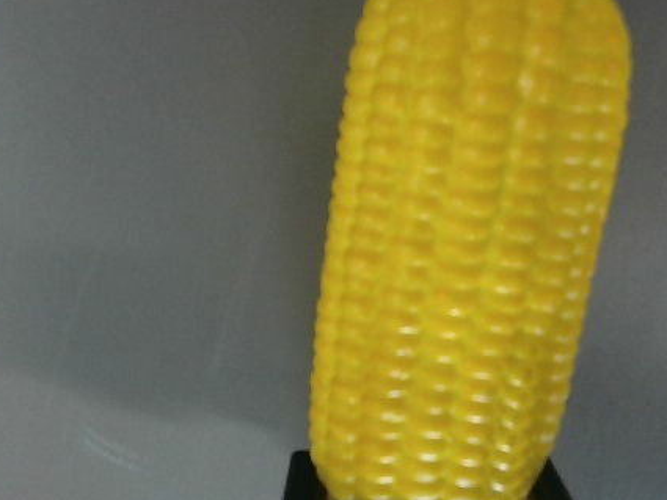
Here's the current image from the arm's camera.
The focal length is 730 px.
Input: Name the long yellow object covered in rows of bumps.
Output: An ear of corn, possibly a toy
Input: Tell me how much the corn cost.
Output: I can't tell the corn's price from a photo.
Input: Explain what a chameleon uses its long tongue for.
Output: A chameleon shoots out its long, sticky tongue to catch insects.
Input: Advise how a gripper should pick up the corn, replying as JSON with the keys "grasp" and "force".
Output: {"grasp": "close the jaws across its narrow width, near the middle", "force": "gentle but firm"}
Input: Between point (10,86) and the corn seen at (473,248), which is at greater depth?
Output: Point (10,86)
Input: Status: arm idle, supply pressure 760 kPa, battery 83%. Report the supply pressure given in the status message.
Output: 760 kPa
